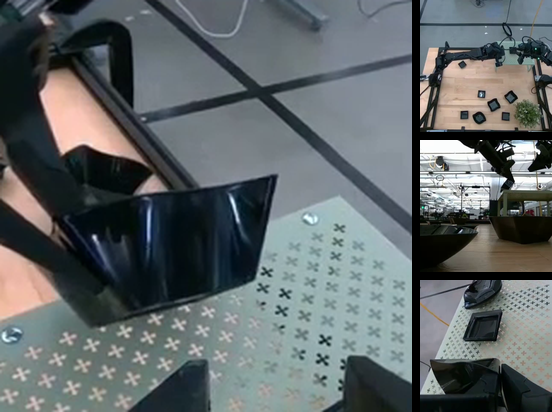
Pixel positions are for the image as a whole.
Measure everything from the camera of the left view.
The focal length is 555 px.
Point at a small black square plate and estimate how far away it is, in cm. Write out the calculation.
Position in the image: (173, 238)
Opposite edges: (86, 266), (266, 225)
Span in the image = √((266 - 86)² + (266 - 225)²) = 185 px
Real span ≈ 6.7 cm
Distance from the camera = focal length × real span / span in the image = 555 × 6.7 / 185 = 20.1 cm
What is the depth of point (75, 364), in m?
0.236
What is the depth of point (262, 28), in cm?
279.7
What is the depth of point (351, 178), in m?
2.016
